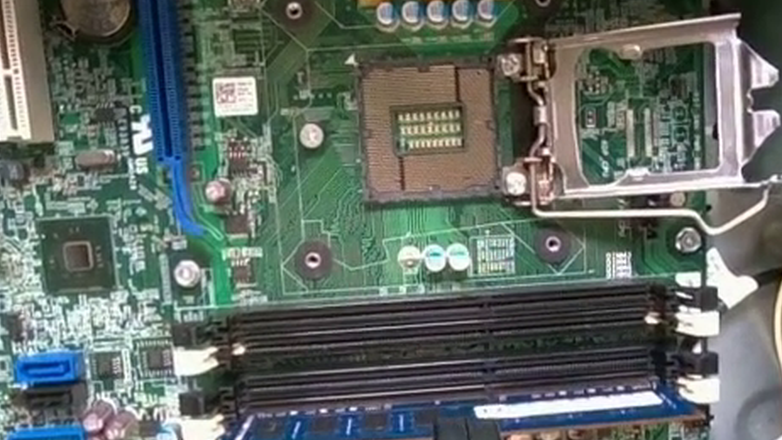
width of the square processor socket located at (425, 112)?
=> approx. 4.0 cm
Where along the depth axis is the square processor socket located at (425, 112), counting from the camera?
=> approx. 20.5 cm
